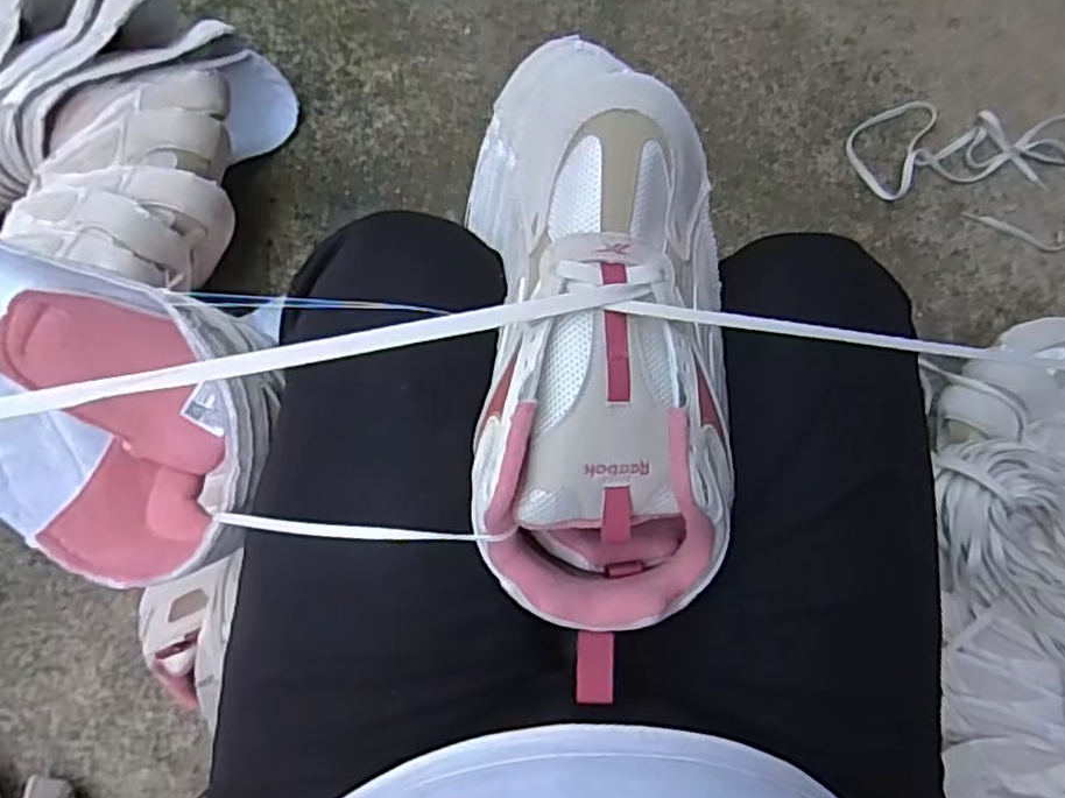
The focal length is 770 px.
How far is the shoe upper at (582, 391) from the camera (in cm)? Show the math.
Endpoints: (586, 40), (603, 705)
Real size ≈ 29.6 cm
Apparent size = sqrt((603 - 586)^2 + (705 - 40)^2) = 665 px
Depth = focal length * real size / apparent size = 770 * 29.6 / 665 = 34.3 cm
